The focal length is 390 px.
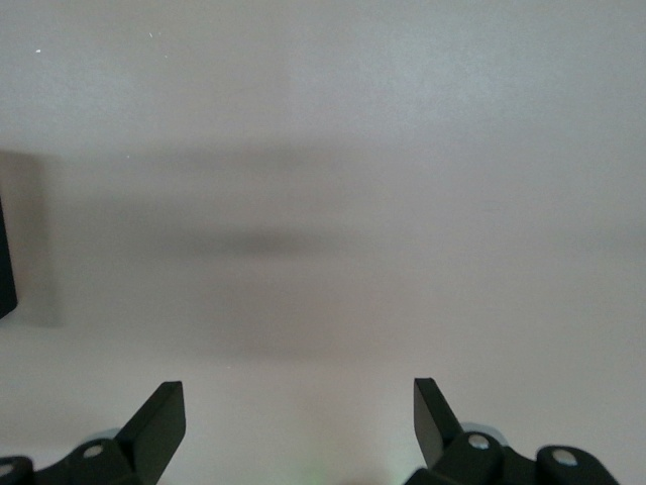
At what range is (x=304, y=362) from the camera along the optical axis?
0.560 metres

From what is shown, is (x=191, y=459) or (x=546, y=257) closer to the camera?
(x=546, y=257)

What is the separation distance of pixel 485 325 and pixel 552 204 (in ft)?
0.581

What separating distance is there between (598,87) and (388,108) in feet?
0.751

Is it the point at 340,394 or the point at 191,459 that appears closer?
the point at 340,394

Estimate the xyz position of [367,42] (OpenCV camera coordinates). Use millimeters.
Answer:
(47, -221, 428)

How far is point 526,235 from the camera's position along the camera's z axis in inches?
18.94

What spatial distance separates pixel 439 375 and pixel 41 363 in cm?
59.9

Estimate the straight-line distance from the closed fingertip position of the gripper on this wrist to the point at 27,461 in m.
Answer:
0.092

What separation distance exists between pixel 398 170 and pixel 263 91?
182 mm

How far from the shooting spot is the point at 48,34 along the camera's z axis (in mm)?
448

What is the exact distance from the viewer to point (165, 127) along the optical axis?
1.548 ft

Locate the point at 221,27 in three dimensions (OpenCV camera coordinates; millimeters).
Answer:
(-116, -242, 433)

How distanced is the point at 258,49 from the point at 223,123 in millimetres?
94

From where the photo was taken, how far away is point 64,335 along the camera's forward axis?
1.890 feet

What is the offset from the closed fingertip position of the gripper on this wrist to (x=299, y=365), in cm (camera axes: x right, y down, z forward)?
(-2.7, 11.5, 39.9)

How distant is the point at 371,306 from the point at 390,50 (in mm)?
314

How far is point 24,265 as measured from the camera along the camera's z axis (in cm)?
54.4

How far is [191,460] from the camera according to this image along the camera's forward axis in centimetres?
63.3

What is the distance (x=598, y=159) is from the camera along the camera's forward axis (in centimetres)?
44.7

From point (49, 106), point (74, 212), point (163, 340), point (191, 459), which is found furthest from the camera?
point (191, 459)

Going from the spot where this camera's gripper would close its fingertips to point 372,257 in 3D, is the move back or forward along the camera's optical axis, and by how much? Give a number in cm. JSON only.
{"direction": "forward", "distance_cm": 34.1}

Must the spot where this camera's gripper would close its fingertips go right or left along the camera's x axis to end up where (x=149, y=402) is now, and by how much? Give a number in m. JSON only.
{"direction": "left", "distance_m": 0.048}

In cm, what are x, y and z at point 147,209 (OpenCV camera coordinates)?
(-23.1, -4.5, 50.6)

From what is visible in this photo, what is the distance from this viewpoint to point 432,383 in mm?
141

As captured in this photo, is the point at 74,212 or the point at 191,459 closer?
the point at 74,212

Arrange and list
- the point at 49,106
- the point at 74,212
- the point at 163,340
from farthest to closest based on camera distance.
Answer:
the point at 163,340 > the point at 74,212 > the point at 49,106
